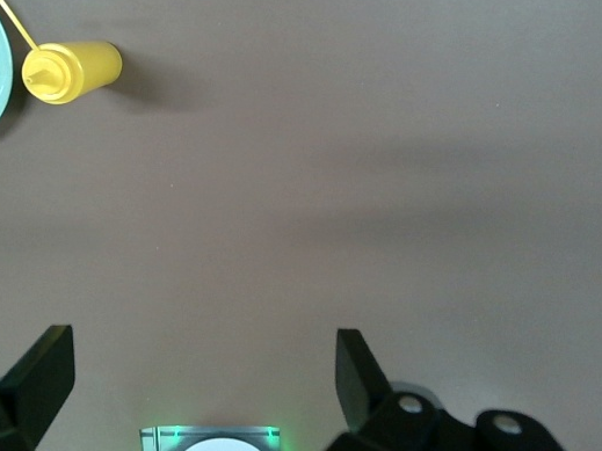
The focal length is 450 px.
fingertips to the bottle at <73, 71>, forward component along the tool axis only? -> 20.3cm
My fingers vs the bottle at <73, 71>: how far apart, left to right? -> 11.7cm left
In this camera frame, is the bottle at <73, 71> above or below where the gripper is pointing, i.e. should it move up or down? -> up
